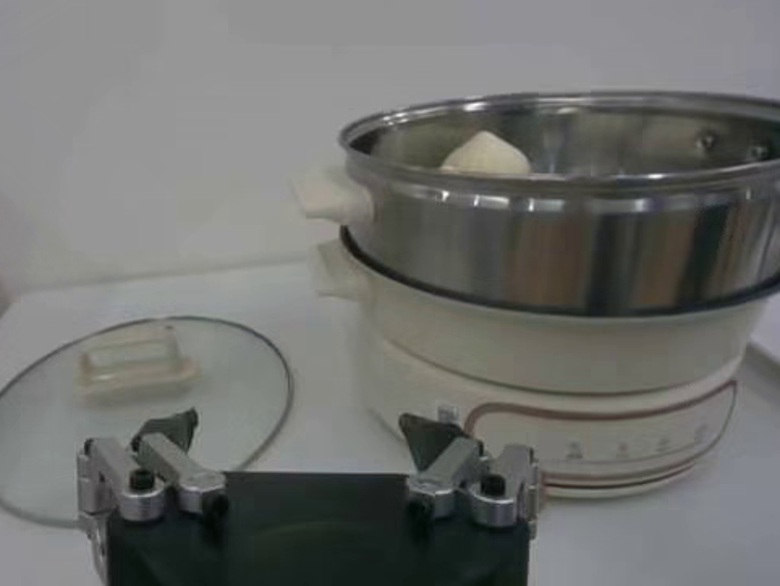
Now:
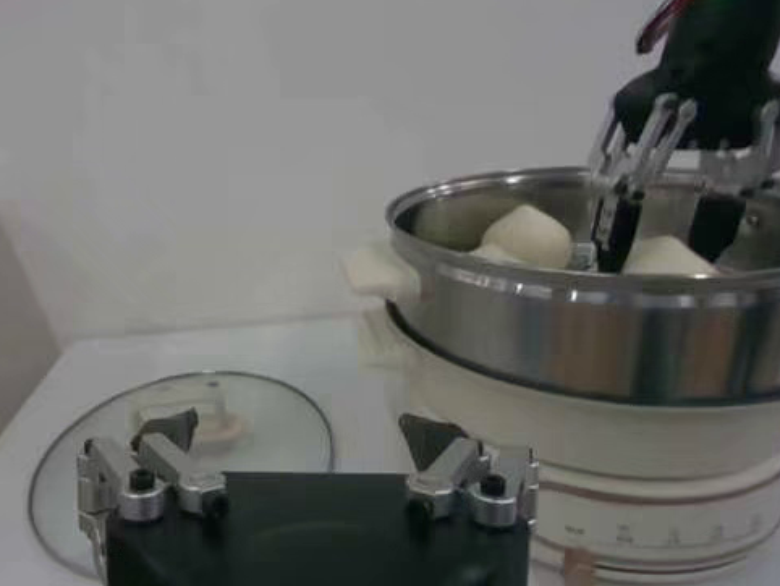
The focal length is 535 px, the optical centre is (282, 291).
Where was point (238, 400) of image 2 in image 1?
[192, 343]
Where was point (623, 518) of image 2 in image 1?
[575, 435]
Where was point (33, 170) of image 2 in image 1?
out of view
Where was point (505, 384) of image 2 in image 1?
[460, 303]
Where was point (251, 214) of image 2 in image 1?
[205, 153]
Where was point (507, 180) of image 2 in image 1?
[465, 107]
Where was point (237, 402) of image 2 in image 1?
[191, 345]
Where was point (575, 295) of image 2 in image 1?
[532, 204]
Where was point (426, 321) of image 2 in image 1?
[380, 244]
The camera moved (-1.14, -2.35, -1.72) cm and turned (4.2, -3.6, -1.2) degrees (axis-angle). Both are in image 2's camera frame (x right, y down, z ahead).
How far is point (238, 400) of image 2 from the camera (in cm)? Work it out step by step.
Match in image 1: (192, 343)
Lens distortion: small
Without the rotation = (192, 343) rotated by (-4.2, 3.6, 1.2) degrees = (224, 381)
Disparity in y = 381 - 400 = -19 px
Pixels from centre = 381 - 291 = 90 px
Depth = (focal length × move down - pixels from centre × move ahead) / disparity = (535 × (-2.35) - 90 × (-1.72)) / (-19) = (-1257.25 - (-154.8)) / (-19) = -1102.45 / (-19) = 58.0 cm
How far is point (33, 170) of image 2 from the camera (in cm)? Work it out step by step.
Match in image 1: out of view, so can't triangulate
Depth by eye ≈ 67.1 cm
